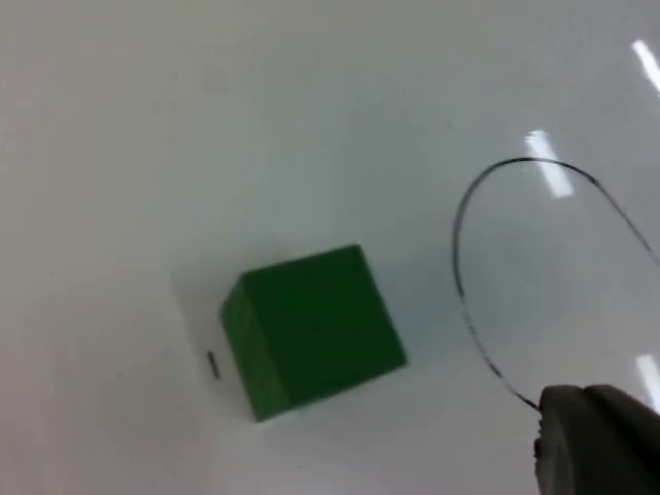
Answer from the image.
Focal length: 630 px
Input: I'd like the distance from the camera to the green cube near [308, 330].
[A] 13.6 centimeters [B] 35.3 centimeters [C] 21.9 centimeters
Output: C
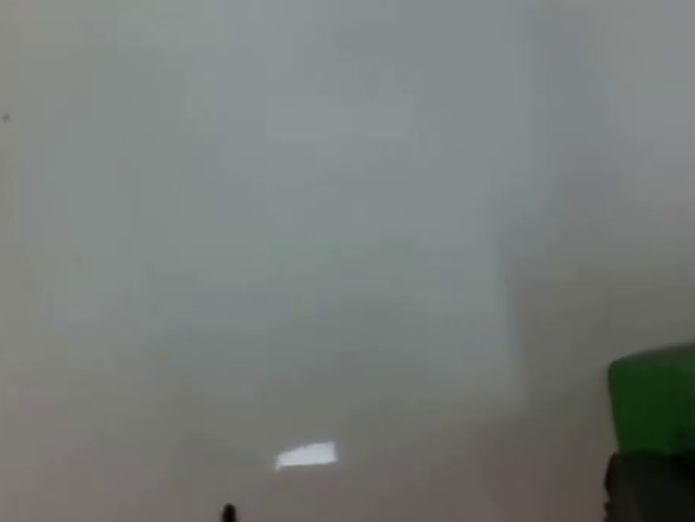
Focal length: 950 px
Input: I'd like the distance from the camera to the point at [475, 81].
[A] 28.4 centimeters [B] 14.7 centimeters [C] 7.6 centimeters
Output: B
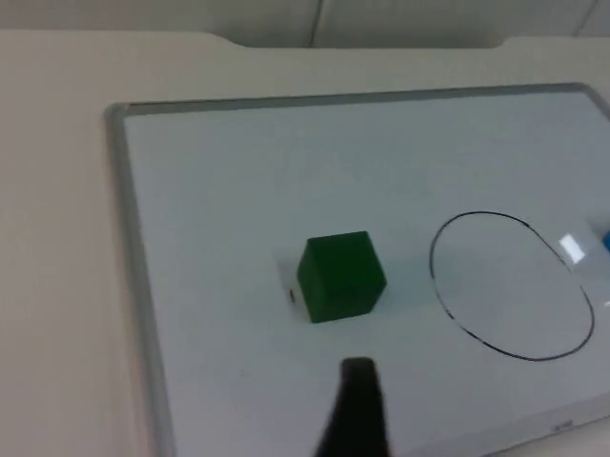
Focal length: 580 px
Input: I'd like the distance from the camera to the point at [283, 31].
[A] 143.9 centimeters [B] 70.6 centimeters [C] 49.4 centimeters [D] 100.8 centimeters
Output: B
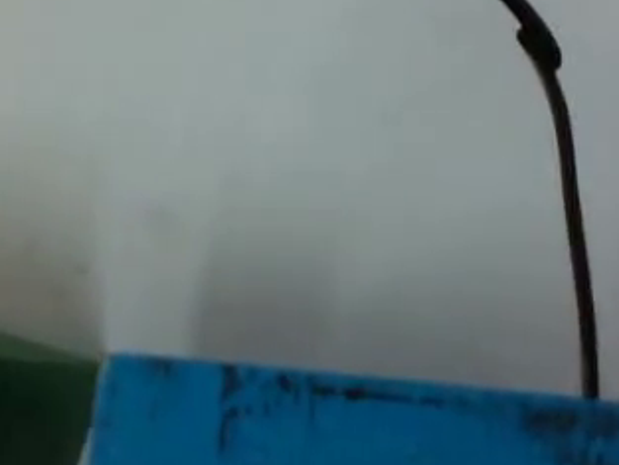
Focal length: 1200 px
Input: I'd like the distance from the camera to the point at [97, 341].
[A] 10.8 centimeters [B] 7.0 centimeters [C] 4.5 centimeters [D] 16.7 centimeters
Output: D
